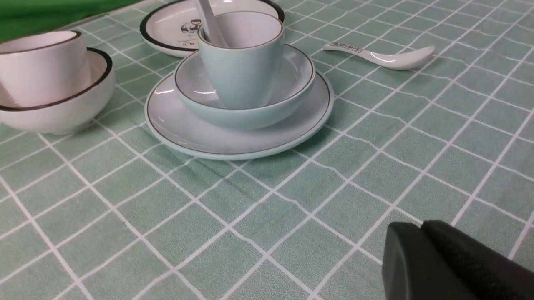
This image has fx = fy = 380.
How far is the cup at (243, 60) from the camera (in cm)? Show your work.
Physical span: about 6.7 cm
Edge pixels: (202, 60), (281, 60)
Apparent span = 281 - 202 = 79 px
Depth = focal length * physical span / apparent span = 380 * 6.7 / 79 = 32.2 cm
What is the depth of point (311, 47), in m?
0.481
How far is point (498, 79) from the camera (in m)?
0.406
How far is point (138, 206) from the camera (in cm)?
29.1
